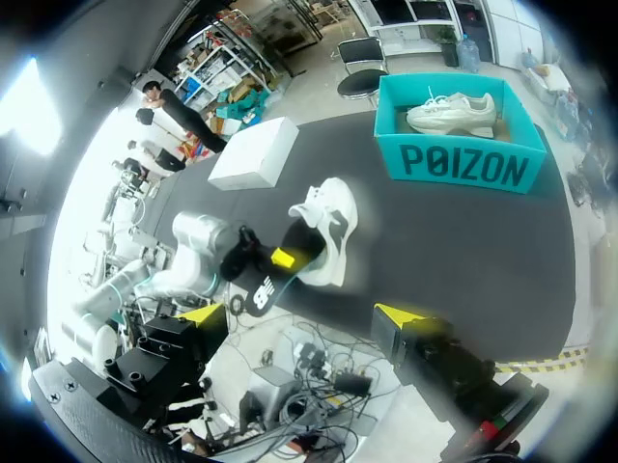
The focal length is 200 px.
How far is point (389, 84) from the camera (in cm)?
44.6
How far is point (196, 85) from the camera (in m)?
3.01
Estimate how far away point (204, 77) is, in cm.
274.9
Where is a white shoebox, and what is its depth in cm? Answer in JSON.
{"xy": [252, 159], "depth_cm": 70.2}
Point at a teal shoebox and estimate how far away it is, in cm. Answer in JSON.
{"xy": [462, 159], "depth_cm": 30.4}
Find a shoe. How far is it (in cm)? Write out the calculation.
Location: (329, 211)
Opposite edges: (319, 187), (333, 283)
Apparent span = √((333 − 319)² + (283 − 187)²) = 97 px
True span ≈ 23.6 cm
Distance = focal length × true span / apparent span = 200 × 23.6 / 97 = 48.7 cm
